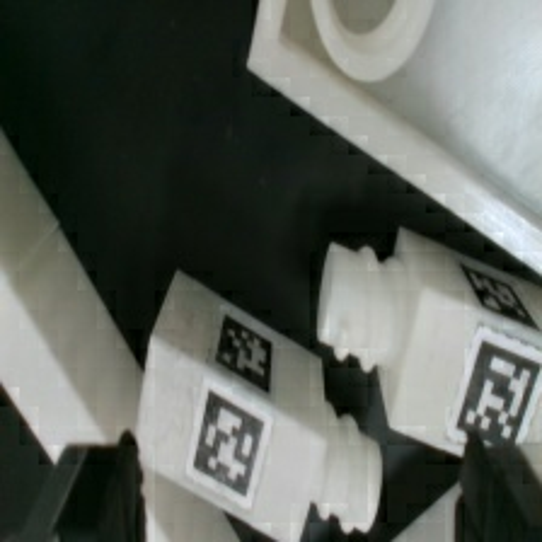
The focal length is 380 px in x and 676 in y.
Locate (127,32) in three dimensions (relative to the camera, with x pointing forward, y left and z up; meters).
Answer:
(0.134, 0.052, 0.046)

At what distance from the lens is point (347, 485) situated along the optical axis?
14.3 cm

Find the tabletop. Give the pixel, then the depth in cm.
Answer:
(342,173), 14.0 cm

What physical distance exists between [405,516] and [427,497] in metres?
0.011

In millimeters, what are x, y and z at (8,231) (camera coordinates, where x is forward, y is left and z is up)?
(131, 91, 7)

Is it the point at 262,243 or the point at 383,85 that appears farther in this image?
the point at 262,243

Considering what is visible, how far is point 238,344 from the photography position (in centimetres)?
14.3

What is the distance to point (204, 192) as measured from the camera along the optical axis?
145 mm

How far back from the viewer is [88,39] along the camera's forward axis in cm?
13.5

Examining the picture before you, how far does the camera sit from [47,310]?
0.133 metres

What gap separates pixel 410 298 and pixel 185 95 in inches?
3.43

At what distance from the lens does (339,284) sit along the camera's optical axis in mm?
126

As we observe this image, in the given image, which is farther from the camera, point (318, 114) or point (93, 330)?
point (93, 330)

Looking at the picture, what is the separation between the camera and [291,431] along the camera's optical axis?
0.132 m

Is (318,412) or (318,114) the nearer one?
(318,114)

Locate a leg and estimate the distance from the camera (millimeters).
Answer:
(243, 400), 131 millimeters

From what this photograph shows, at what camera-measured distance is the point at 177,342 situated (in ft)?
0.425

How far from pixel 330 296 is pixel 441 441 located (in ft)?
0.153
